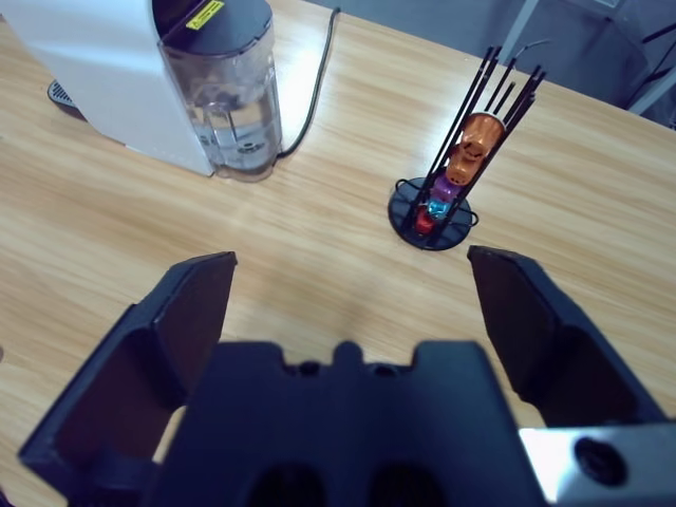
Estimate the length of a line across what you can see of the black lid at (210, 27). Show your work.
True size: about 7.9 cm
Opposite edges: (173, 27), (267, 27)
Size in pixels = 267 - 173 = 94 px
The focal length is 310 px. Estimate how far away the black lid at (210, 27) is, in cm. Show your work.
Depth = focal length * true size / size in pixels = 310 * 7.9 / 94 = 26.1 cm
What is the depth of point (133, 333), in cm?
6.8
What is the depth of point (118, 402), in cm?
6.4
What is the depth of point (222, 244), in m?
0.373
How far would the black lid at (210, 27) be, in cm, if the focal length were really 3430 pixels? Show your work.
Depth = focal length * true size / size in pixels = 3430 * 7.9 / 94 = 288.3 cm
